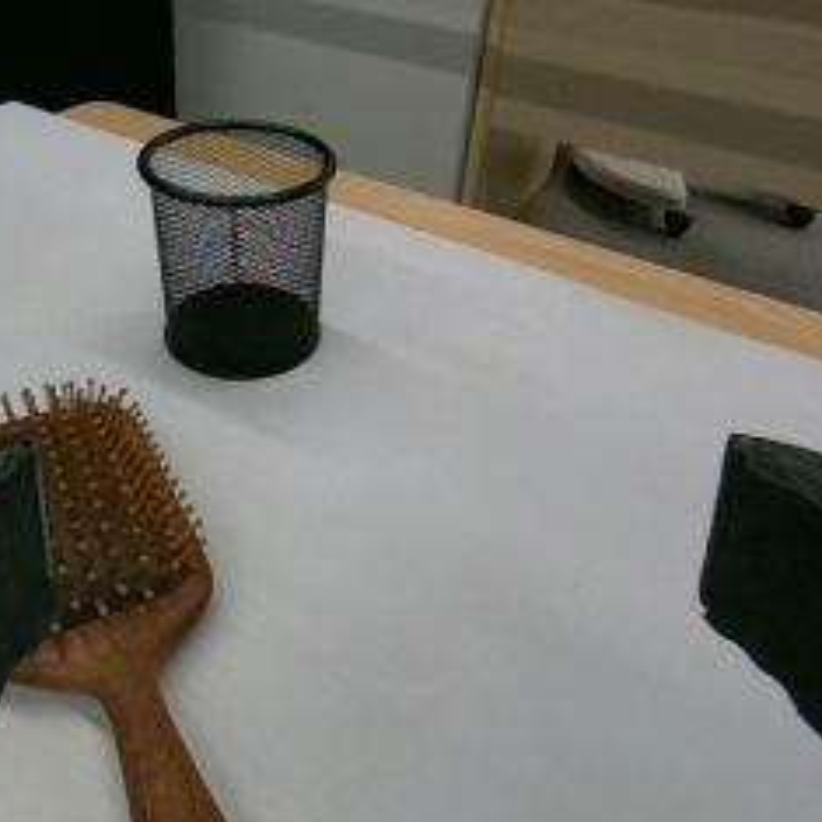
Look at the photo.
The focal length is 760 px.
Robot gripper fingers open to 5cm: is the cup too wide to fit between them?
Answer:
Yes
In camera depth, does carrying the handle to the cup take it farther from the lens or closer to the lens?
Answer:
Farther
How must the wooden paddle hairbrush at column 131, row 568 translate in the camera frame (left/right, up/down, forward/back) to arrive where the cup at column 239, row 173 is? I need it in centimeters.
Answer:
Right by 2.7cm; up by 17.2cm; forward by 11.3cm
The direction from the handle to the cup in the image: down or up?
Answer:
Up
